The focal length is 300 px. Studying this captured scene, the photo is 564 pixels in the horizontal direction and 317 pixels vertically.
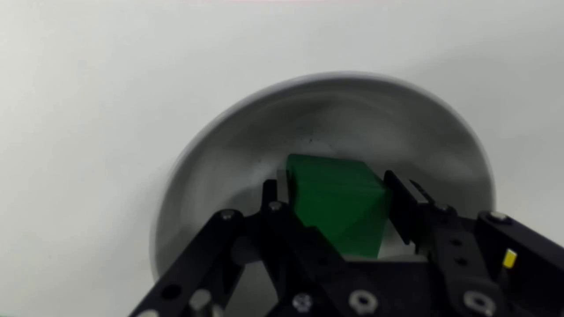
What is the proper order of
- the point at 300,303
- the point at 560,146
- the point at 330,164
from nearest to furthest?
the point at 300,303 < the point at 330,164 < the point at 560,146

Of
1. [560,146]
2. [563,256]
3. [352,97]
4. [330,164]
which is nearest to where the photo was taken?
[563,256]

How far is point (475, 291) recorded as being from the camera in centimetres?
7.3

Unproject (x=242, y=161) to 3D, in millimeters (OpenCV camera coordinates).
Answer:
(-22, 2, 194)

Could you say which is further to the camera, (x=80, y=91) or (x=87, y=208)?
(x=87, y=208)

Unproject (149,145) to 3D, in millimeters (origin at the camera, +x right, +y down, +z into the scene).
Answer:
(-81, -8, 192)

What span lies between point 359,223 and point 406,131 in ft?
0.20

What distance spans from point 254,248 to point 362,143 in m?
0.11

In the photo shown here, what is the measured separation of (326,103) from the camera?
0.18m

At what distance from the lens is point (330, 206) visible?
151 millimetres

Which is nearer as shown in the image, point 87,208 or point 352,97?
point 352,97

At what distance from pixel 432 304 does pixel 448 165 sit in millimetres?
104

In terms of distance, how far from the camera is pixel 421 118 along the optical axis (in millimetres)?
152

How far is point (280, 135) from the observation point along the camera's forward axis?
0.19 metres

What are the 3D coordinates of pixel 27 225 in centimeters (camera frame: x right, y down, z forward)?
(-16.2, 4.4, 19.6)

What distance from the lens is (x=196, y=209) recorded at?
0.17 metres

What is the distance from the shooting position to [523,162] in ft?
0.78

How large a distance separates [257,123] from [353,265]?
0.360 ft

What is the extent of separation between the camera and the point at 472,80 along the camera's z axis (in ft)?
0.68

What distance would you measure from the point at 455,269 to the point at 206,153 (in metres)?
0.12

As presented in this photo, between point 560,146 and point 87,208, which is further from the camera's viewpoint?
point 560,146

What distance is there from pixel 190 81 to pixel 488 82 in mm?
202

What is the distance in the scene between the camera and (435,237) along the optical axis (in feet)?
0.32
